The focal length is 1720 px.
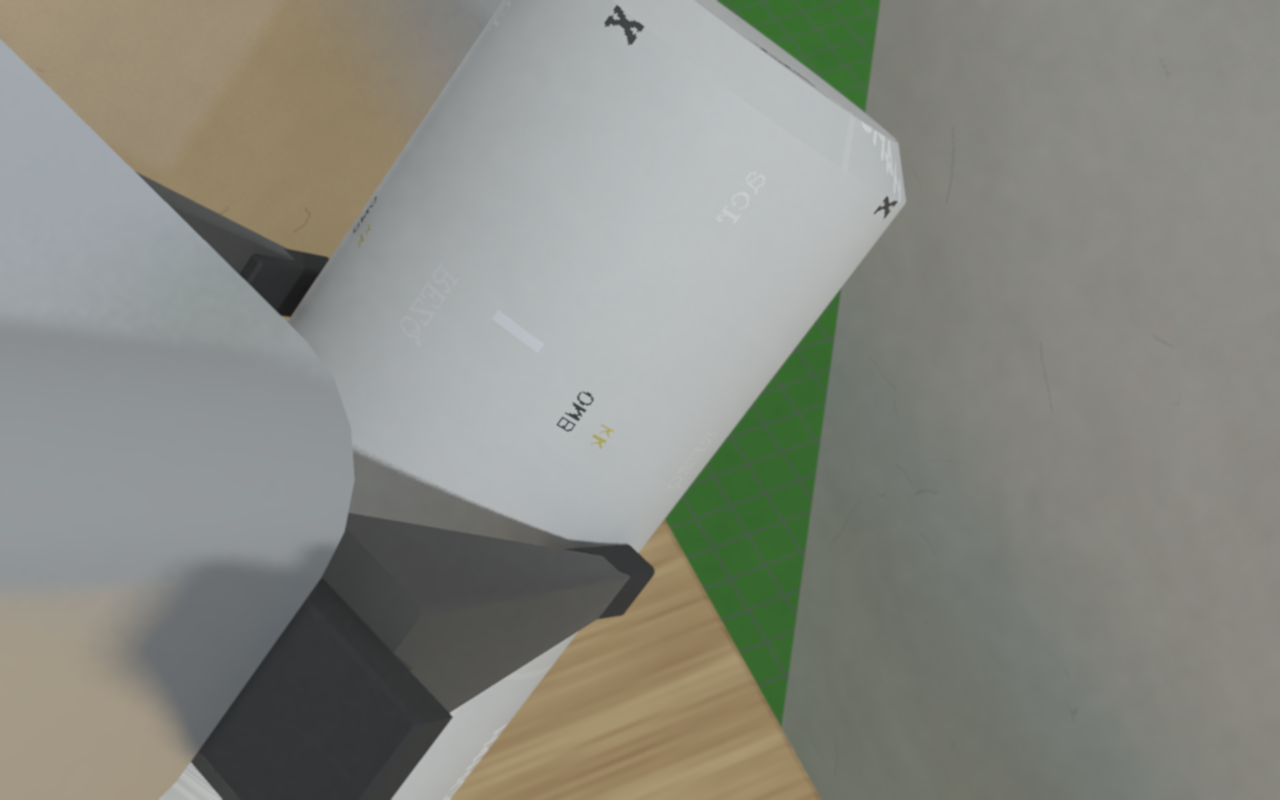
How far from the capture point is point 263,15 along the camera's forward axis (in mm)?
416

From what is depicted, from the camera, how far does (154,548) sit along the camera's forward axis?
0.445 ft

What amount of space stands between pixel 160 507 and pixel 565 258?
0.10 m

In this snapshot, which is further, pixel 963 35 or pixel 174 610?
pixel 963 35

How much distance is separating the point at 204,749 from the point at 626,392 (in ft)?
0.27

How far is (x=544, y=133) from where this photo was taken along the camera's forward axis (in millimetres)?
222

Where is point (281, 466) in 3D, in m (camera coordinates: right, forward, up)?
(-0.031, 0.148, -0.006)

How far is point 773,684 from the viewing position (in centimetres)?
136.5

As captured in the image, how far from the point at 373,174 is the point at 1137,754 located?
0.963 ft

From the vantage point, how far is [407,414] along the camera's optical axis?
23.0cm

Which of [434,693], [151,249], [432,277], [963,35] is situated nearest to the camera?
[151,249]

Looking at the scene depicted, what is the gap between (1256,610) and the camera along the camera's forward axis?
1.470 ft

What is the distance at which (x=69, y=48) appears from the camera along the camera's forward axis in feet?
1.31

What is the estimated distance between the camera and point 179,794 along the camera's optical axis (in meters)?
0.25

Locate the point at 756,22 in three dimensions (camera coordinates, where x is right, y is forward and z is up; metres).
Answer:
(0.127, 1.880, 0.413)

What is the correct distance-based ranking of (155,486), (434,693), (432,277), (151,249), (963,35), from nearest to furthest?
(155,486) < (151,249) < (434,693) < (432,277) < (963,35)

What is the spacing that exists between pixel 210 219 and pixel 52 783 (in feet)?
0.37

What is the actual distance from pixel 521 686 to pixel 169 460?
128 mm

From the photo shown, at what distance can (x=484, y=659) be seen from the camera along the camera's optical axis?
0.648 ft

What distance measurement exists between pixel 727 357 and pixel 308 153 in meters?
0.25

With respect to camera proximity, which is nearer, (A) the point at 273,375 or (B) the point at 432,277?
(A) the point at 273,375

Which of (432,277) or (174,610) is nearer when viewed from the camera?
(174,610)

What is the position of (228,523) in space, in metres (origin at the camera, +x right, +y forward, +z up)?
(-0.034, 0.143, -0.010)
